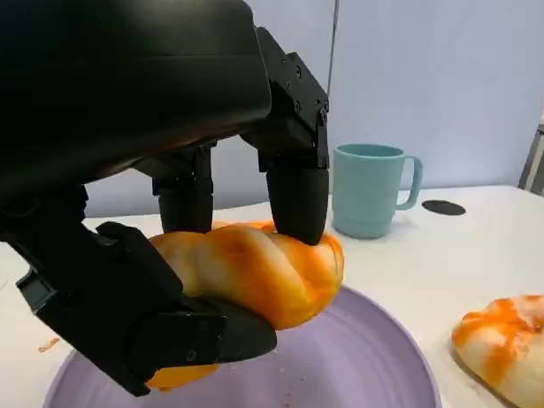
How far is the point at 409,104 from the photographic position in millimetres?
507

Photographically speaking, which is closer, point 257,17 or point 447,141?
point 257,17

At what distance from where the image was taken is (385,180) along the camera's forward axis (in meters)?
0.365

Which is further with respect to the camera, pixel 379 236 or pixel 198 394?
pixel 379 236

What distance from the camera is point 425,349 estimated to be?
0.774ft

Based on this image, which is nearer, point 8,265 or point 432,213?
point 8,265

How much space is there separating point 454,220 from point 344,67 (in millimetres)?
249

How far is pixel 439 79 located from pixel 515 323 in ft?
1.285

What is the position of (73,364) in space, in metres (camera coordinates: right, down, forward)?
(-0.109, 0.089, 0.190)

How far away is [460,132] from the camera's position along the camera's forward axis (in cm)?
54.7

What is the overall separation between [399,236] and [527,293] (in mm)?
136

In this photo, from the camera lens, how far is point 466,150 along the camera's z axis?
0.564 meters

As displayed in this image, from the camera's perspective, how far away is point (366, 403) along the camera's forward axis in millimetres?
192

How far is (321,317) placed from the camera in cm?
25.7

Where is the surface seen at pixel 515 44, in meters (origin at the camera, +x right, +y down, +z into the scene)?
(0.358, -0.236, 0.505)

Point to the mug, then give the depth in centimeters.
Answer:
(371,188), 36.9 centimeters

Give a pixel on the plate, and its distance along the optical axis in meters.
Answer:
(350, 373), 0.212 meters

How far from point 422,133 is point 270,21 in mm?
281

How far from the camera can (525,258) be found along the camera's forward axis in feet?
1.177
